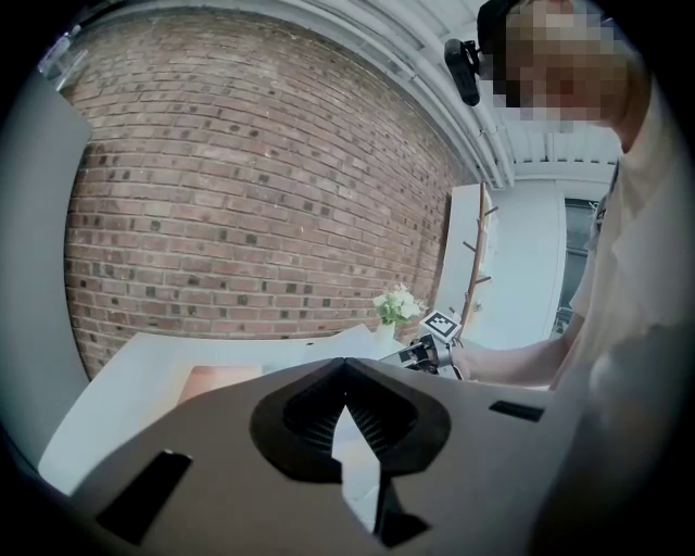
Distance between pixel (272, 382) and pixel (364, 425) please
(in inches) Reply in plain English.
About 2.5 in.
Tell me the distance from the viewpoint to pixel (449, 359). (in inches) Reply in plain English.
I'd say 8.9 in.
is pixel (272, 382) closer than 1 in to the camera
no
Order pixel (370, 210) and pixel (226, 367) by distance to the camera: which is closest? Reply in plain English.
Pixel (226, 367) is closest.
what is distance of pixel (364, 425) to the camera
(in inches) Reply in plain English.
It's about 3.3 in away.
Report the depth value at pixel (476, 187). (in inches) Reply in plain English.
39.5 in.
